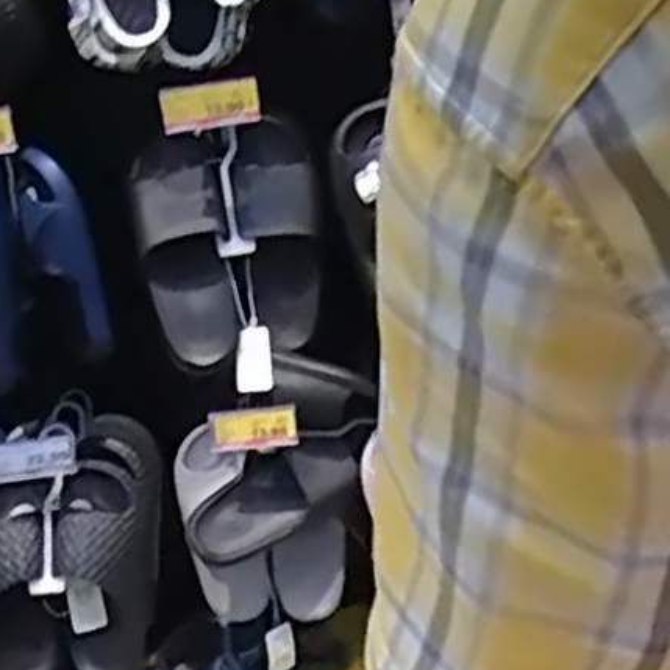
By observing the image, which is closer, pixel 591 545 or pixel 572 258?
pixel 572 258

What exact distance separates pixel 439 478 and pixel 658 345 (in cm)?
7.5

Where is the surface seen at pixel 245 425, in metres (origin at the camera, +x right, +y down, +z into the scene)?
(-0.102, 0.103, 1.132)

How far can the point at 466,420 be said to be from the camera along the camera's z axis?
0.266 m

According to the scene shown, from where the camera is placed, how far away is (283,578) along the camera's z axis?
124.5 cm

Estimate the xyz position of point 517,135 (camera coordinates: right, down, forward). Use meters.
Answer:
(0.040, -0.044, 0.215)

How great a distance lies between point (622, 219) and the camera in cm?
21.5

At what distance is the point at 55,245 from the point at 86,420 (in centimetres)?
33.5

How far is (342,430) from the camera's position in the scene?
3.909ft

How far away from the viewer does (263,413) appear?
1133 mm

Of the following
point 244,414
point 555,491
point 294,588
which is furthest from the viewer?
point 294,588

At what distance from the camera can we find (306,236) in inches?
44.47

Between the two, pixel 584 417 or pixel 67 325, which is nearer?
pixel 584 417

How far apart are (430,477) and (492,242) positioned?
8.0cm

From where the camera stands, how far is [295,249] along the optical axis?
44.45 inches

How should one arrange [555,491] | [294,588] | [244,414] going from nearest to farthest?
[555,491]
[244,414]
[294,588]

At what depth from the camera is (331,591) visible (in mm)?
1291

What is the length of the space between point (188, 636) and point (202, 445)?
36.6 cm

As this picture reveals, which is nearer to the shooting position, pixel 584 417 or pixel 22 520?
pixel 584 417

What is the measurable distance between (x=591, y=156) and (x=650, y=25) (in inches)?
1.14

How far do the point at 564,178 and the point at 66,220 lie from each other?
94.4cm

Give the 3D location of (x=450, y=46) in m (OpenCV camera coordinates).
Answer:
(0.026, -0.066, 0.223)

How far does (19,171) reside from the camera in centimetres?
109.6
